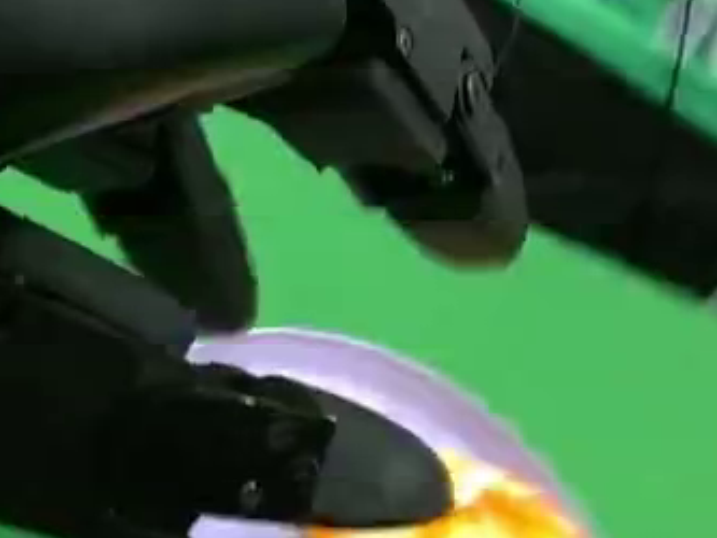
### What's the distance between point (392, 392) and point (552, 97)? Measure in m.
0.596

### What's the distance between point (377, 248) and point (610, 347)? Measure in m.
0.150

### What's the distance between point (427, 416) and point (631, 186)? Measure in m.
0.645

